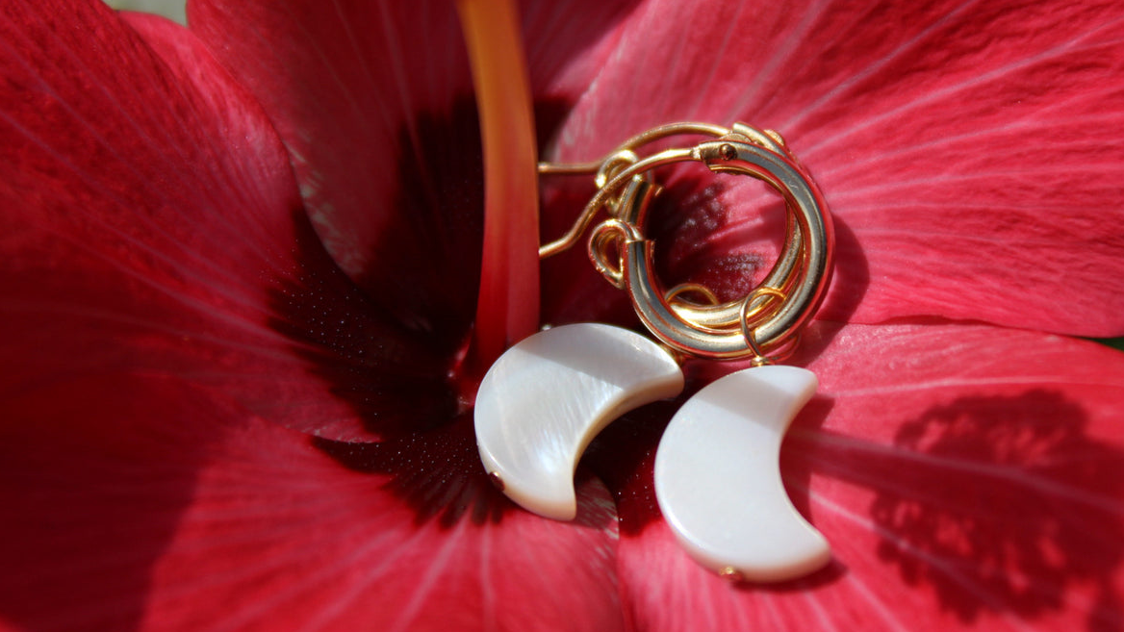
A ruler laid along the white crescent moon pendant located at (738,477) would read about 13 millimeters.
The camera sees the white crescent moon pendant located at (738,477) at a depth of 111 millimeters.
